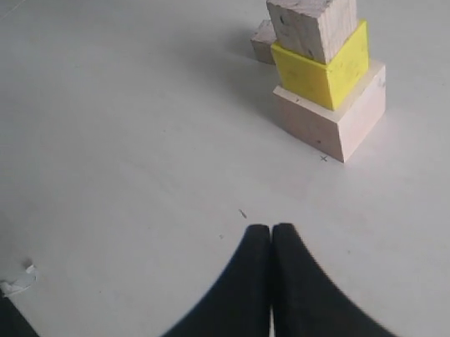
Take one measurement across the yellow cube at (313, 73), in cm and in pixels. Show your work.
Actual size ≈ 8.4 cm
Edge pixels: (282, 81), (368, 59)
Size in pixels = √((368 - 282)² + (81 - 59)²) = 89 px
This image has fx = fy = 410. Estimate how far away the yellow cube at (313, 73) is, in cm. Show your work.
Distance = focal length · actual size / size in pixels = 410 · 8.4 / 89 = 38.7 cm
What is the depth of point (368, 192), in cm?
42.0
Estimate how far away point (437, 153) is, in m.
0.424
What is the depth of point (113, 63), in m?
0.623
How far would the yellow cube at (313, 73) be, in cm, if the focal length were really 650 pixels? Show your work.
Distance = focal length · actual size / size in pixels = 650 · 8.4 / 89 = 61.3 cm
